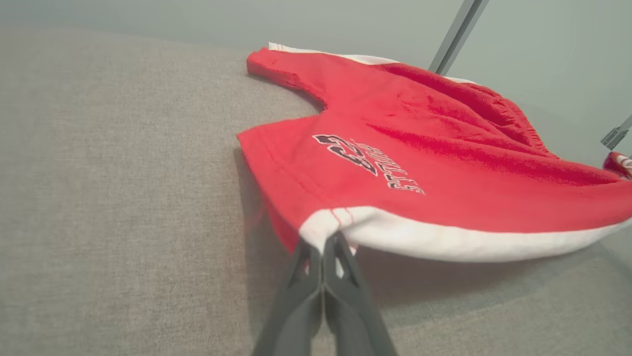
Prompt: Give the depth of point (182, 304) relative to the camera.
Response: Roughly 14.1 cm from the viewpoint.

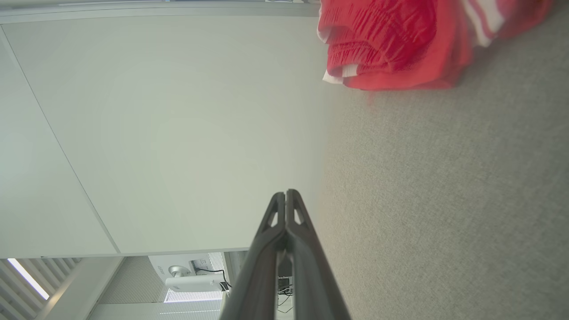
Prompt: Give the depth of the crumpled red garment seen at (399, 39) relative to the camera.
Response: Roughly 13.9 cm from the viewpoint.

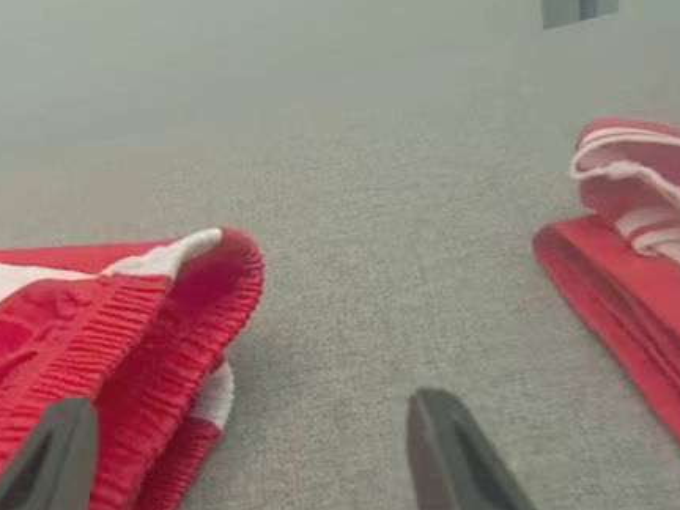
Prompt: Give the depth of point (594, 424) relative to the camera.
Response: Roughly 19.0 cm from the viewpoint.

